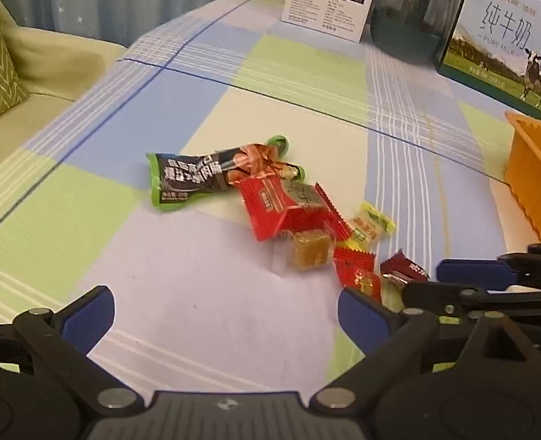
- depth reading for the surface at x=391, y=31: 51.4 cm
- depth reading for the surface at x=48, y=394: 5.4 cm
- which farther the surface at x=239, y=377 or the surface at x=91, y=237: The surface at x=91, y=237
- depth reading for the surface at x=274, y=204: 22.3 cm
- depth at the surface at x=94, y=217: 22.2 cm
- the surface at x=90, y=106 z-depth: 30.0 cm
